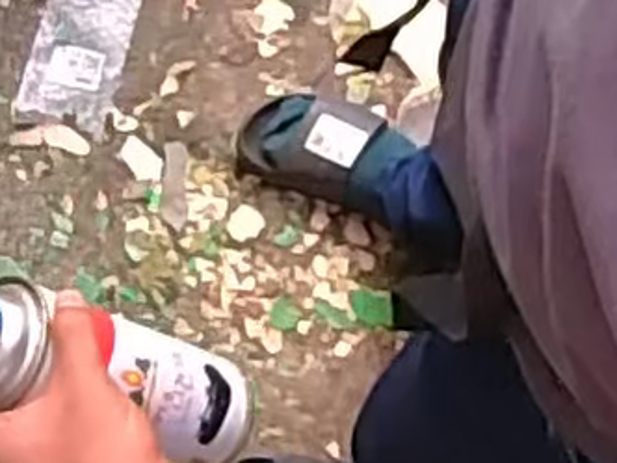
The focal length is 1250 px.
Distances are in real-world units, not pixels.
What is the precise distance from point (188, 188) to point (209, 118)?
81mm

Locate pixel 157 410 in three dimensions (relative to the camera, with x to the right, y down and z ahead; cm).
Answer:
(-7.5, 8.8, 62.1)

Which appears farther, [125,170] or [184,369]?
[125,170]

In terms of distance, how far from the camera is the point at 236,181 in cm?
135.1

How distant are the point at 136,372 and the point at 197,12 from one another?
0.813m

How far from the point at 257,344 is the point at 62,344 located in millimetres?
772

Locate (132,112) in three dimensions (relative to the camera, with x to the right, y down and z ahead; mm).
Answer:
(-190, -128, 1342)

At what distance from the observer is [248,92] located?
1363 millimetres

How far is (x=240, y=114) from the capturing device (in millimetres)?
1359

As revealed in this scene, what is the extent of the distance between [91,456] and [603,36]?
0.304 meters

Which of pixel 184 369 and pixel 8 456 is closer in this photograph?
pixel 8 456

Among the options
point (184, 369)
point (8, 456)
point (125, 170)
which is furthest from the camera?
point (125, 170)

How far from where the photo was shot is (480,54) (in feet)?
1.440

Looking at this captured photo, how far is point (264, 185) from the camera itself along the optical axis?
1355 millimetres

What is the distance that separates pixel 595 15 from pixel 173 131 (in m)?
1.022

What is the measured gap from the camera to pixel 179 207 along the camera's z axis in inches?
52.71

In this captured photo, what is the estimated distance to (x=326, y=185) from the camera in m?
1.322

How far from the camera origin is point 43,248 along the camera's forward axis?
4.288ft

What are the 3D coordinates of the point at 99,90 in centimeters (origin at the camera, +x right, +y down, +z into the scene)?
(-22.6, -15.3, 133.9)

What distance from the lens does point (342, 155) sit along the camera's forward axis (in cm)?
129.4

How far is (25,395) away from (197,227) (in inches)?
30.98

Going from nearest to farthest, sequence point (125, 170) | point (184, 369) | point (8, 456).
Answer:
point (8, 456) → point (184, 369) → point (125, 170)
